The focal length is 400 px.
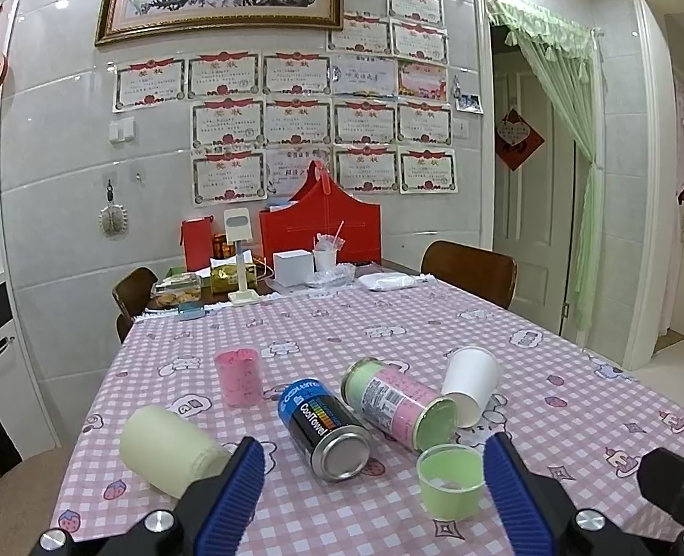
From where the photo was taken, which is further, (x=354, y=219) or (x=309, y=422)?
(x=354, y=219)

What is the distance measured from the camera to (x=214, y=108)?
1327 millimetres

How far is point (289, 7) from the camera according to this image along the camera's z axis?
4.258ft

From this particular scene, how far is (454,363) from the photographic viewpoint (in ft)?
1.523

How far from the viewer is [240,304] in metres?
0.951

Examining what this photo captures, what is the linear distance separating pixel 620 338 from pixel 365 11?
2.285 meters

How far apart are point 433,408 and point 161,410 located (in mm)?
272

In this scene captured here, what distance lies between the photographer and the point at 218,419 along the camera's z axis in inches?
18.28

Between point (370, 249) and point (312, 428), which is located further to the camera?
point (370, 249)

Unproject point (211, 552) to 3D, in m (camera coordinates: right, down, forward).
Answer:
(-0.031, 0.059, 0.068)

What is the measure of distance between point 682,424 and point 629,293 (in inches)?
79.17

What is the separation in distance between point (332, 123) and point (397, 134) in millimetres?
283

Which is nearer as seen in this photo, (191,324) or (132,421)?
(132,421)

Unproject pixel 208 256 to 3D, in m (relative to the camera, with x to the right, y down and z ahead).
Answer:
(-0.450, -0.083, 1.281)

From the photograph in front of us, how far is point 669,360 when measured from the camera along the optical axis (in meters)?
1.983

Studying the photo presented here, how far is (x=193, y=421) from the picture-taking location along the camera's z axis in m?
0.459

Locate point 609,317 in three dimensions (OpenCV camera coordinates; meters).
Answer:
(1.673, 0.192, 2.067)

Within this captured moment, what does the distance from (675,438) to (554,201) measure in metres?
2.232

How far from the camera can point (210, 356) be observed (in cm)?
65.6

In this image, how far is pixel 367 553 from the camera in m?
0.257

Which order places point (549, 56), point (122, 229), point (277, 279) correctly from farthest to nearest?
point (549, 56) > point (122, 229) > point (277, 279)

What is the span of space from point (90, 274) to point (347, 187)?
1.062 meters

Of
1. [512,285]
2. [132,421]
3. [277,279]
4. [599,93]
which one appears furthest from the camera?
[599,93]
